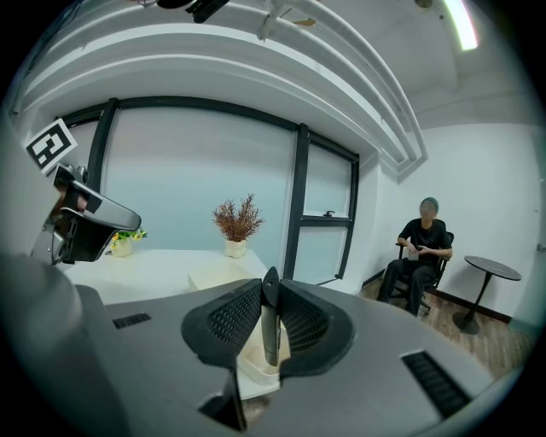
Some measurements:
I'm checking: the surface at (362, 264) further than 59 cm from the camera? (Y/N)
Y
I'm checking: the surface at (349, 252) further than 90 cm from the camera? (Y/N)
Y
I'm checking: the surface at (261, 123) further than 45 cm from the camera? (Y/N)
Y
I'm checking: the surface at (188, 192) further than 200 cm from the camera? (Y/N)
N
